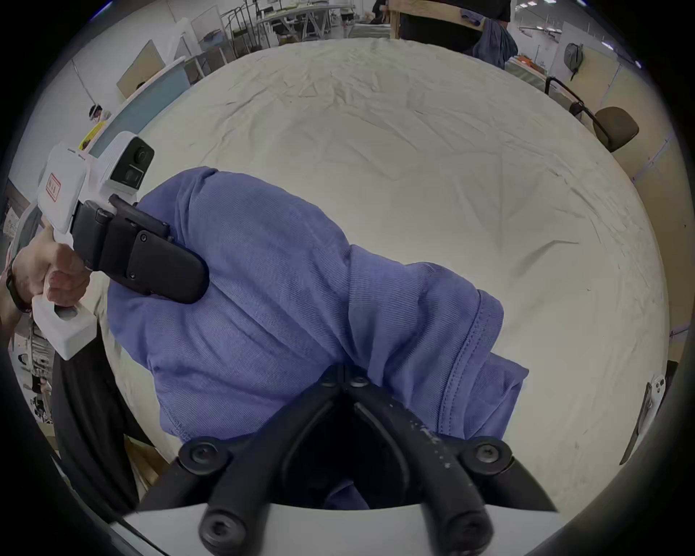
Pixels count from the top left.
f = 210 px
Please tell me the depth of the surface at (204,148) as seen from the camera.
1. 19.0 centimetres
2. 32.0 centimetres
1.
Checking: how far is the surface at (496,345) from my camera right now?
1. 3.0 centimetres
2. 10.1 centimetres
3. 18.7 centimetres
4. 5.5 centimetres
2.
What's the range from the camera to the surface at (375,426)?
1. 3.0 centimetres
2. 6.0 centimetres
2.
